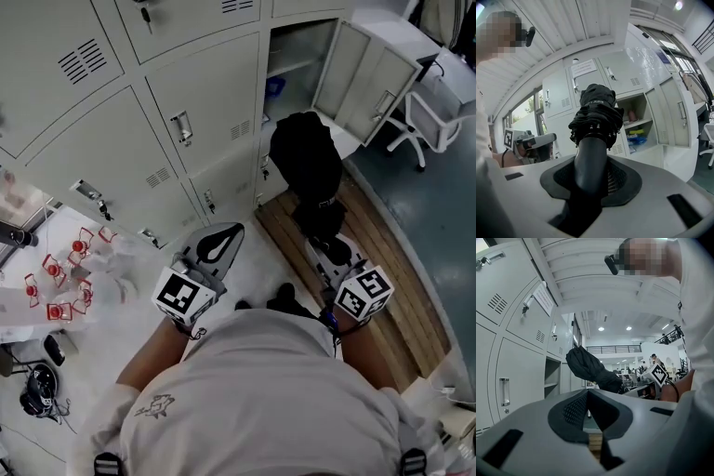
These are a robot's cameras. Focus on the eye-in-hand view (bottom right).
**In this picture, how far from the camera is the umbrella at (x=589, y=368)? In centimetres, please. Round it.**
Along the camera's viewing axis, the umbrella at (x=589, y=368) is 24 cm out.

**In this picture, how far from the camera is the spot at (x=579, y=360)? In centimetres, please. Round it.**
Along the camera's viewing axis, the spot at (x=579, y=360) is 24 cm out.

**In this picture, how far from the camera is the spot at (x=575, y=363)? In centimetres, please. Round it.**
Along the camera's viewing axis, the spot at (x=575, y=363) is 23 cm out.

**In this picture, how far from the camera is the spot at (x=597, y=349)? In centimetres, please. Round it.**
Along the camera's viewing axis, the spot at (x=597, y=349) is 606 cm out.

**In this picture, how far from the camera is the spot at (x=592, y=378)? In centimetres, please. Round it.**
Along the camera's viewing axis, the spot at (x=592, y=378) is 25 cm out.

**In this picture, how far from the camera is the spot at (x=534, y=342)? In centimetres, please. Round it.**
Along the camera's viewing axis, the spot at (x=534, y=342) is 30 cm out.

